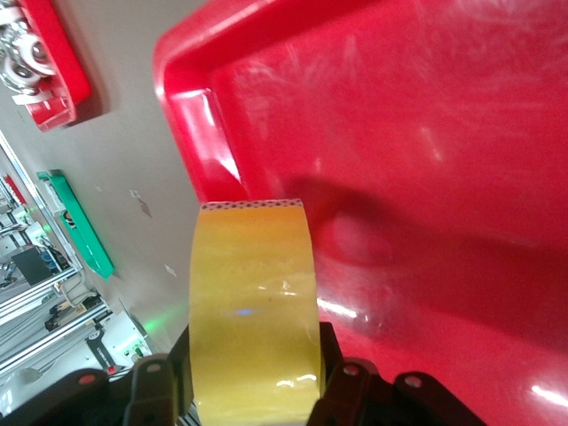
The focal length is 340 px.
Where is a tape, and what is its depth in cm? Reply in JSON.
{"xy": [255, 354], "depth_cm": 12.5}
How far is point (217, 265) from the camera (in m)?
0.135
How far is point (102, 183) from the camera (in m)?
0.588
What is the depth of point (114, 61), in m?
0.323
